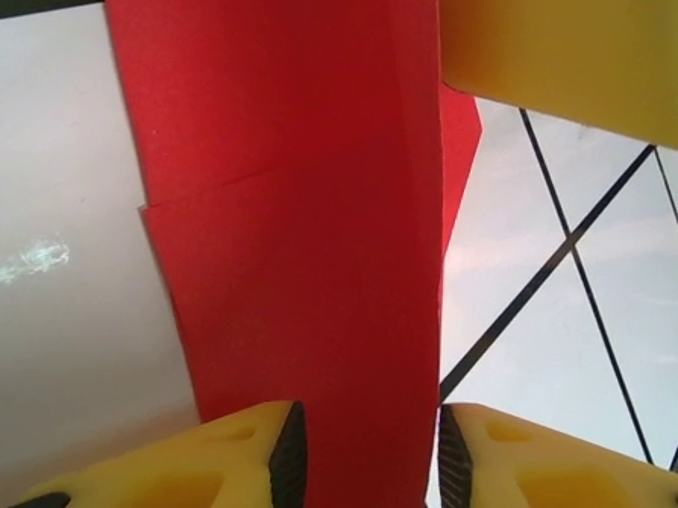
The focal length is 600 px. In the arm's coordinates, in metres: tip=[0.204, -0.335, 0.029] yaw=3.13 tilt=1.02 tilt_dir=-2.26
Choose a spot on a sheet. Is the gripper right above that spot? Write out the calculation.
Sheet: at (278, 72)
Going straight down, the gripper lands at: (354, 428)
Gap right in the picture ≈ -0.012 m
Gap up in the picture ≈ 0.061 m
Picture right, in the arm's axes = (cos(yaw), sin(yaw)) = (cos(3.13), sin(3.13)) = (-1.000, 0.012)
Picture up, in the arm's axes = (-sin(yaw), cos(yaw)) = (-0.012, -1.000)
Move = gap right · picture right + gap up · picture up = -0.012 · (-1.000, 0.012) + 0.061 · (-0.012, -1.000) = (0.011, -0.061) m
New position = tip + move = (0.204, -0.335) + (0.011, -0.061) = (0.215, -0.396) m
Length of the move = √(0.011² + (-0.061)²) = 0.062 m
Lined up (within 0.02 m)? 0.062 ≥ 0.02, so no
